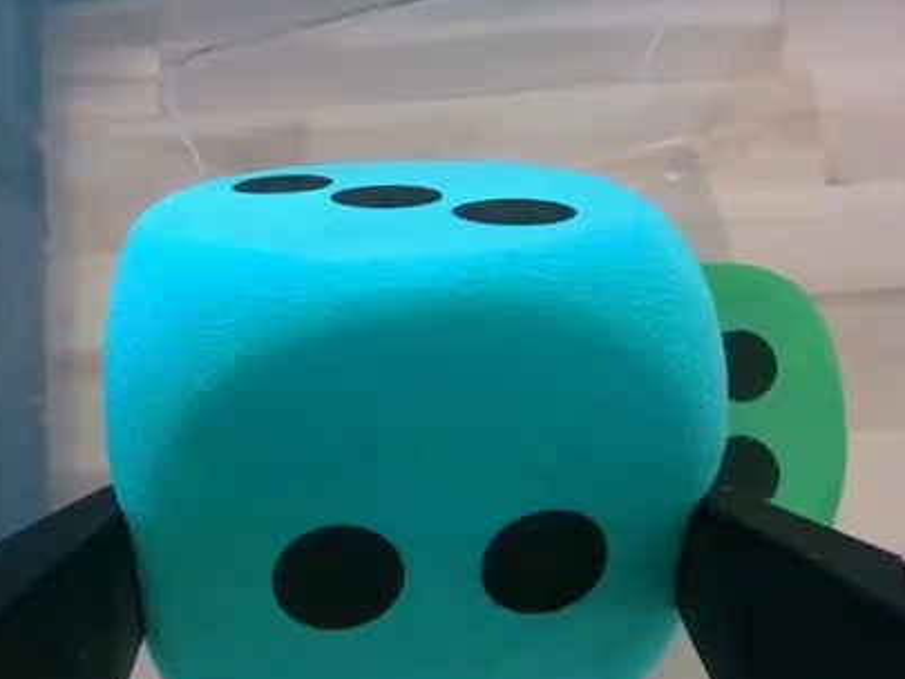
[request] Is the teal die located at (407, 454) closer to the camera than the green die located at (778, 398)? Answer closer if so, farther if not.
[reply] closer
[request] For the green die located at (778, 398), the stationary target, which direction must the teal die located at (407, 454) be moved horizontally in the image?
[reply] right
